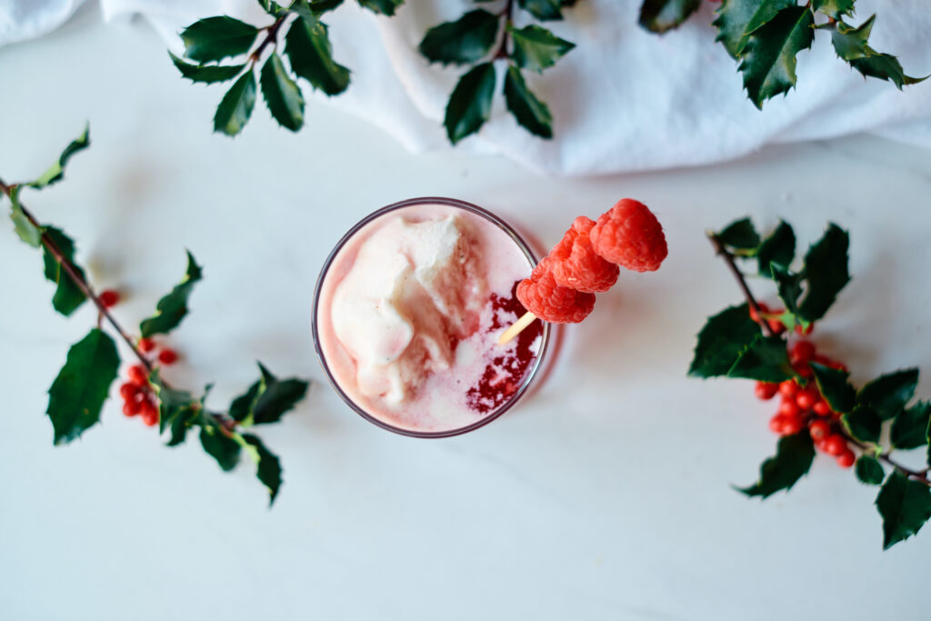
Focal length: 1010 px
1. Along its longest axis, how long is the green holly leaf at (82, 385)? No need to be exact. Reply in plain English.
Physically, the green holly leaf at (82, 385) is about 5 centimetres in length.
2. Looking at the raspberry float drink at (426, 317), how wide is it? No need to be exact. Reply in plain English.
From the image, the width of the raspberry float drink at (426, 317) is estimated at 8 centimetres.
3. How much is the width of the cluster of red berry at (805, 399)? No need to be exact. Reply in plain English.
The cluster of red berry at (805, 399) is approximately 4 centimetres in width.
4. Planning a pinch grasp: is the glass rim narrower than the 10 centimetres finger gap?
Yes
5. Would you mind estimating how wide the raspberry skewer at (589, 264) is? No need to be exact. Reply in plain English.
To grasp the raspberry skewer at (589, 264), the gripper must open about 2 centimetres.
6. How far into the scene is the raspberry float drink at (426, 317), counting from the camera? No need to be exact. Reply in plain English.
The camera sees the raspberry float drink at (426, 317) at a depth of 35 centimetres.
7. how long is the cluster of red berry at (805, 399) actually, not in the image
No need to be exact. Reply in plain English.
The maximum extent of the cluster of red berry at (805, 399) is roughly 7 centimetres.
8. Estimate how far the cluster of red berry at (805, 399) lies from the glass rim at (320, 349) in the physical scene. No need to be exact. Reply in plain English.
The Euclidean distance from the glass rim at (320, 349) to the cluster of red berry at (805, 399) measures 19 centimetres.
